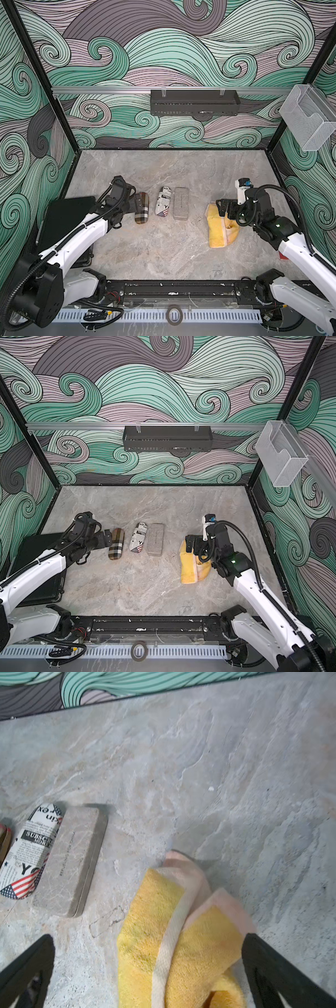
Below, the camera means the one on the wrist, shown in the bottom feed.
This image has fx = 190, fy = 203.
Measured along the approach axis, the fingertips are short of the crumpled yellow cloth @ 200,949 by 5.2 cm.
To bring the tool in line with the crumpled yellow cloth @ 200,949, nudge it right.
